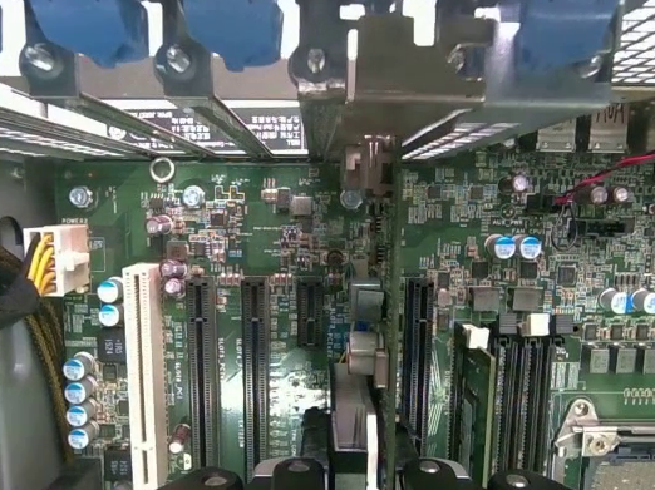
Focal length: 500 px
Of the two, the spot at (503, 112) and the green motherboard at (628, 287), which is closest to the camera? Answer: The spot at (503, 112)
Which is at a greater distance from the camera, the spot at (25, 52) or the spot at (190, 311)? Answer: The spot at (190, 311)
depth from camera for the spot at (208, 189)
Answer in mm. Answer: Approximately 182 millimeters
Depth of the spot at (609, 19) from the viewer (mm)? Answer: Approximately 63 millimeters
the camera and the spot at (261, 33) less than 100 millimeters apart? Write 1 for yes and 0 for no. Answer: 1
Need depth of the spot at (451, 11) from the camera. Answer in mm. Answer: Approximately 71 millimeters
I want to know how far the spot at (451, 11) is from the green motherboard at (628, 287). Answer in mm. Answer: Approximately 161 millimeters
